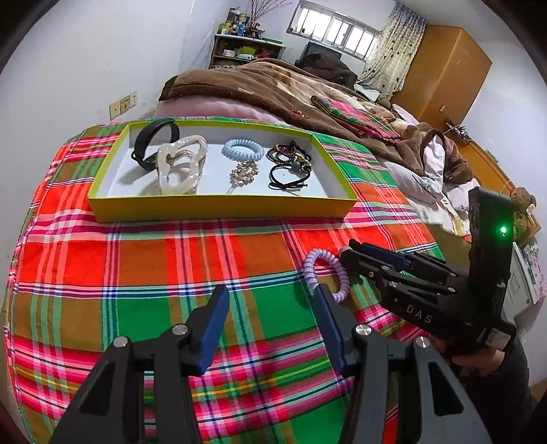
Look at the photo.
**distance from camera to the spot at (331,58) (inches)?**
63.7 in

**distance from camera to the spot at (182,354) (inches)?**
2.6 in

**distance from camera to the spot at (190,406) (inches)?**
1.8 in

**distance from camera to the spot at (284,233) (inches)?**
8.1 in

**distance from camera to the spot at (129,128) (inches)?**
8.3 in

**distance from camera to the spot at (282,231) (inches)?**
8.1 in

